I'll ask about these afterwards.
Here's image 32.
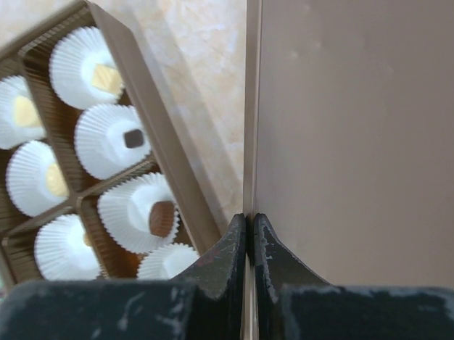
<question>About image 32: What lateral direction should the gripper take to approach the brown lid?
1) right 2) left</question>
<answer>2</answer>
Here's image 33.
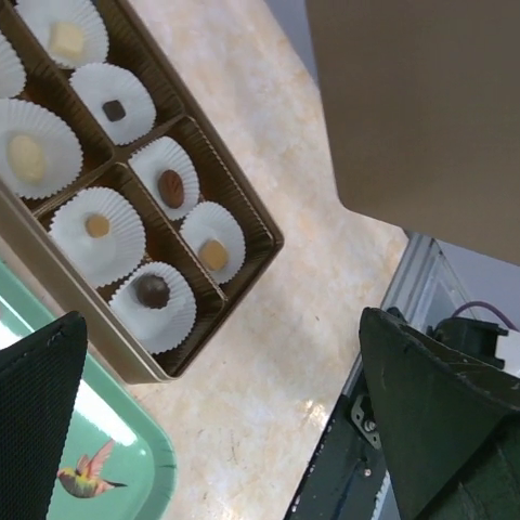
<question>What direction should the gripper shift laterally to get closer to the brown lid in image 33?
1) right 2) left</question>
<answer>1</answer>
